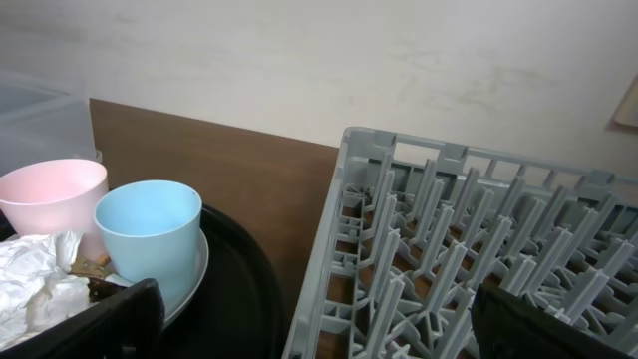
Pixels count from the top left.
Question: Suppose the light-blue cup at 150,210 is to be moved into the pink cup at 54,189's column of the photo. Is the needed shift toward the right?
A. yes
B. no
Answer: B

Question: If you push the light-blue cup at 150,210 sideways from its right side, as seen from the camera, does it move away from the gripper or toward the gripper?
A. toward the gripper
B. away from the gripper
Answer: B

